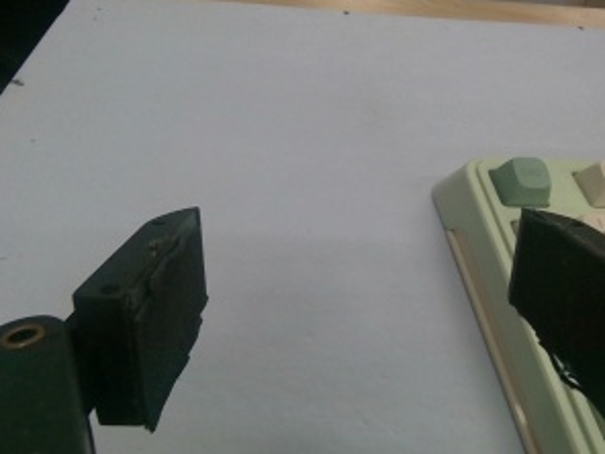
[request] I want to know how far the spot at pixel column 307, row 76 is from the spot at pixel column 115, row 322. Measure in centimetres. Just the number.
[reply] 23.6
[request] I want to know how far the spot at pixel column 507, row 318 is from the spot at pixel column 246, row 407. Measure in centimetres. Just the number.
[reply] 9.2
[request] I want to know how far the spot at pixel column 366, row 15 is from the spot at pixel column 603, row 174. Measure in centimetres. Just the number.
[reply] 23.3
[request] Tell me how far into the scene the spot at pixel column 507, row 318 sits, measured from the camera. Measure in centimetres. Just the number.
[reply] 14.8
